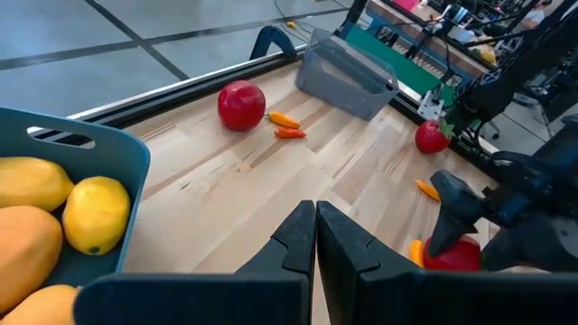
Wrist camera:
1. Sliding the red fruit @ (241, 97) away from the lemon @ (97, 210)? Push it left or right, as the camera sees it?
right
2. If a grayscale depth render shows close things white and distant things black, which would be whiter, the lemon or the red fruit @ (241, 97)?
the lemon
3. If the picture were rotated 90 degrees clockwise, would the orange pepper @ (280, 118) appear below or above the lemon?
below
4. Is the sign of range_to(the lemon) minus range_to(the orange pepper @ (280, 118)) positive or negative?
negative
